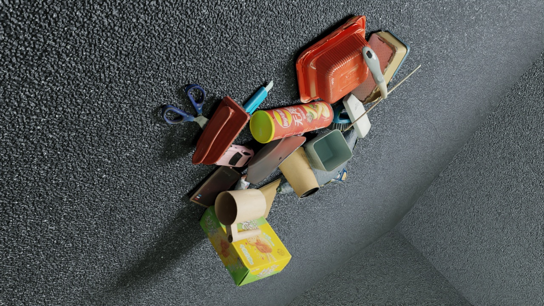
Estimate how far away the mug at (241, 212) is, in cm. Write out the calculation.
Opposite edges: (239, 190), (239, 240)
True span across the view ~ 12.6 cm
Apparent span = 240 - 190 = 50 px
Focal length ~ 390 px
Depth = focal length * true span / apparent span = 390 * 12.6 / 50 = 98.3 cm
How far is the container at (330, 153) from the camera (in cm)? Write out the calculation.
Opposite edges: (309, 162), (346, 141)
True span across the view ~ 11.5 cm
Apparent span = sqrt((346 - 309)**2 + (162 - 141)**2) = 43 px
Depth = focal length * true span / apparent span = 390 * 11.5 / 43 = 104.3 cm
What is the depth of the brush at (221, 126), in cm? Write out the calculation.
Opposite edges: (235, 102), (193, 164)
True span across the view ~ 14.3 cm
Apparent span = sqrt((235 - 193)**2 + (164 - 102)**2) = 75 px
Depth = focal length * true span / apparent span = 390 * 14.3 / 75 = 74.4 cm
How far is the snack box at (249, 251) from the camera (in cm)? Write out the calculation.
Opposite edges: (211, 205), (256, 280)
True span across the view ~ 23.0 cm
Apparent span = sqrt((256 - 211)**2 + (280 - 205)**2) = 87 px
Depth = focal length * true span / apparent span = 390 * 23.0 / 87 = 103.1 cm
